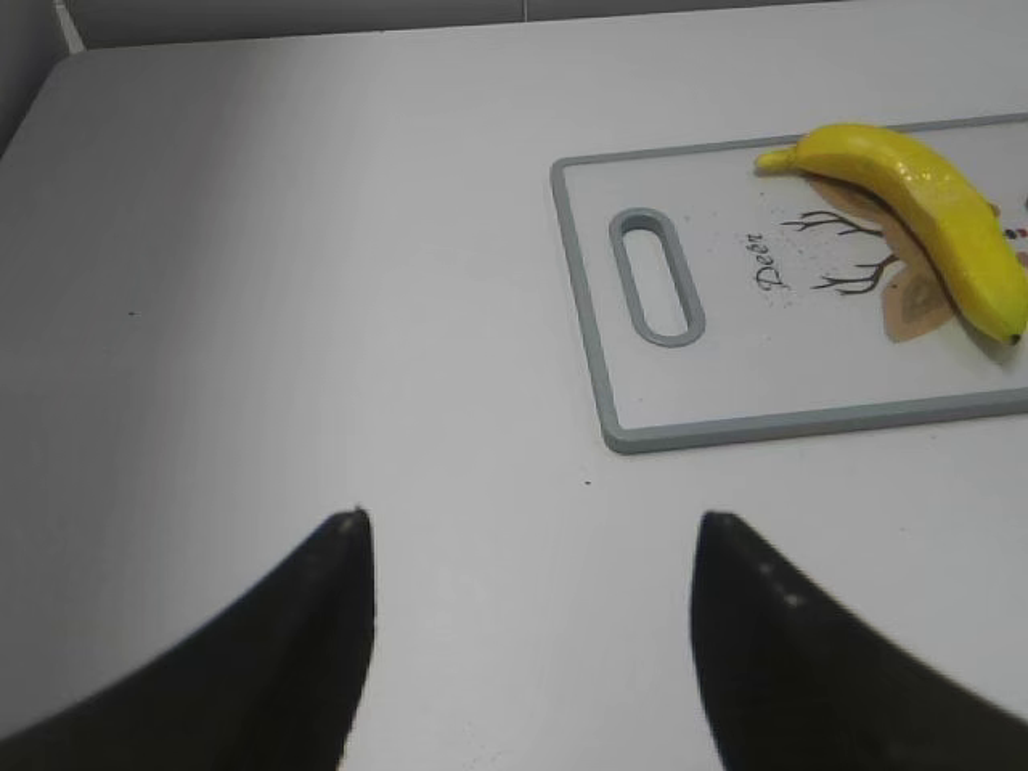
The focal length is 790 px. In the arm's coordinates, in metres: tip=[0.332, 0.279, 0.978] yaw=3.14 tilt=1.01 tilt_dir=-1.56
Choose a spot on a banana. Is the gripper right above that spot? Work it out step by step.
Banana: pixel (954, 224)
Spot straight below the gripper: below the image
Error right in the image ≈ 0.229 m
Error up in the image ≈ 0.276 m
Image right, in the arm's axes = (cos(yaw), sin(yaw)) = (cos(3.14), sin(3.14)) = (-1.000, 0.002)
Image up, in the arm's axes = (-sin(yaw), cos(yaw)) = (-0.002, -1.000)
Move = error right * image right + error up * image up = 0.229 * (-1.000, 0.002) + 0.276 * (-0.002, -1.000) = (-0.230, -0.276) m
Target = tip + move = (0.332, 0.279) + (-0.230, -0.276) = (0.102, 0.003) m
Length of the move = sqrt((-0.230)^2 + (-0.276)^2) = 0.359 m
Lined up (within 0.02 m)? 0.359 >= 0.02, so no
